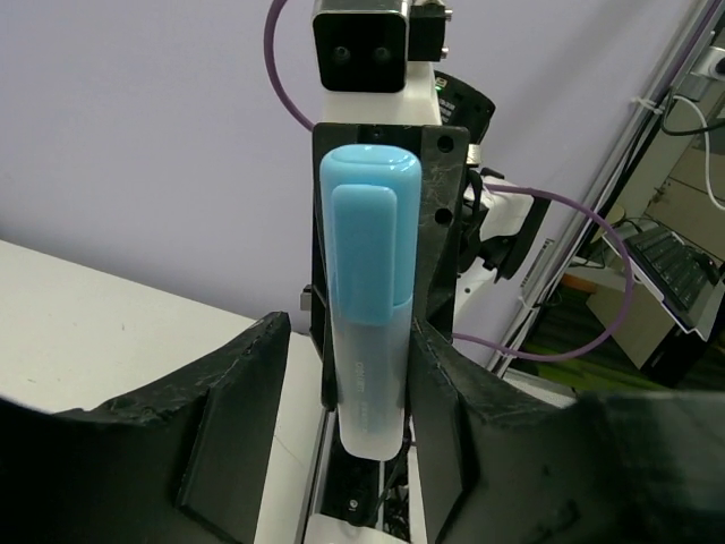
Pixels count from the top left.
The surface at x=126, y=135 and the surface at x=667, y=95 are 81.6 cm apart.
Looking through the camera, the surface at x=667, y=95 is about 60.8 cm away.
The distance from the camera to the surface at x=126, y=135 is 72.0 cm.
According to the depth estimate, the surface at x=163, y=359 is 65.4 cm from the camera.
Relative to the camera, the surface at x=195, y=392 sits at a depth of 8.1 cm.
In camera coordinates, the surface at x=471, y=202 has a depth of 36.8 cm.
